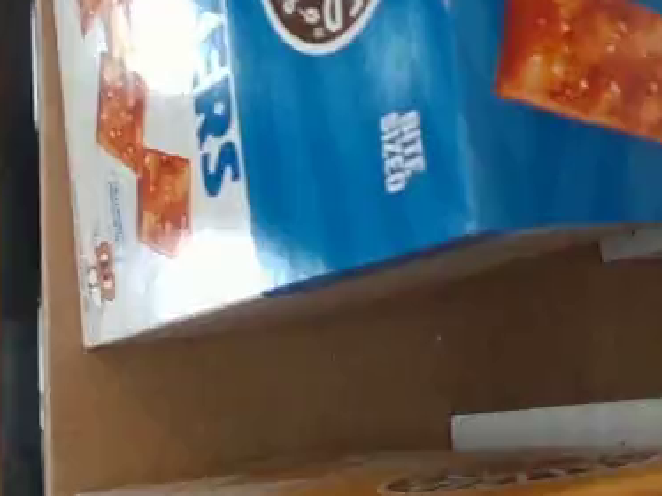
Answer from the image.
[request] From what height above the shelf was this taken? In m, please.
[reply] 0.342 metres
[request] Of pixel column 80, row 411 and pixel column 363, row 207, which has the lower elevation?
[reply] pixel column 80, row 411
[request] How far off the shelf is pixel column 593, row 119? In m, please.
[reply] 0.217 metres
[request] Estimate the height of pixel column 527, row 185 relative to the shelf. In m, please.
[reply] 0.214 metres
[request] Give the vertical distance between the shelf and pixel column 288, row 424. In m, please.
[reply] 0.000 metres
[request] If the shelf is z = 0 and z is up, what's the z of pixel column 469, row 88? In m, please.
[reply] 0.212 metres
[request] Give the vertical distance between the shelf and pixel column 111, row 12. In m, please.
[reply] 0.061 metres
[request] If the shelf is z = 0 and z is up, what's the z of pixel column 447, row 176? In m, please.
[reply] 0.206 metres
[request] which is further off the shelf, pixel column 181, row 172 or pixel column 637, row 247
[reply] pixel column 181, row 172
